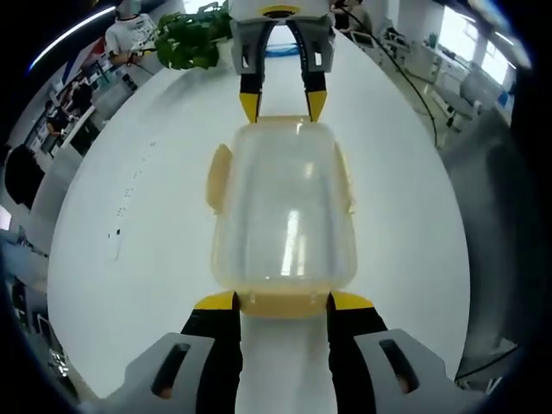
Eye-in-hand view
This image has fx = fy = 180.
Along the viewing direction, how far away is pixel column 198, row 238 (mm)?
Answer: 215 millimeters
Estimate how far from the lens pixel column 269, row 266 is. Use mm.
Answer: 174 millimeters
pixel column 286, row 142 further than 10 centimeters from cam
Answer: yes
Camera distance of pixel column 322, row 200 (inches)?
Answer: 8.1 inches
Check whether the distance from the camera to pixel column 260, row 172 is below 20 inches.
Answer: yes
